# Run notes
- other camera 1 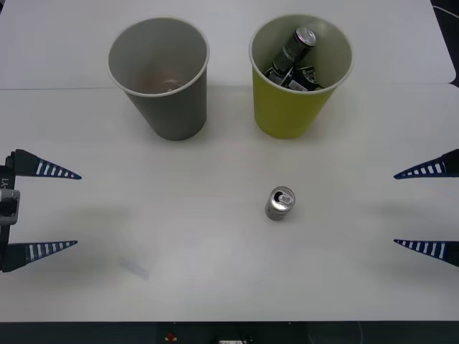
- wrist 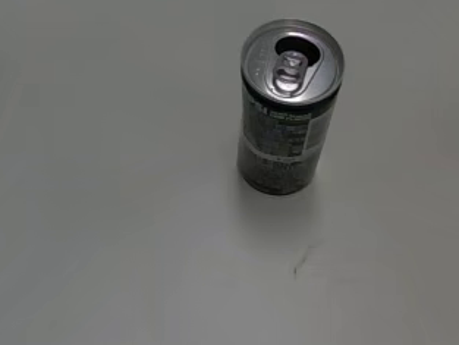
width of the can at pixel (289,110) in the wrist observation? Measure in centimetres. 4.6
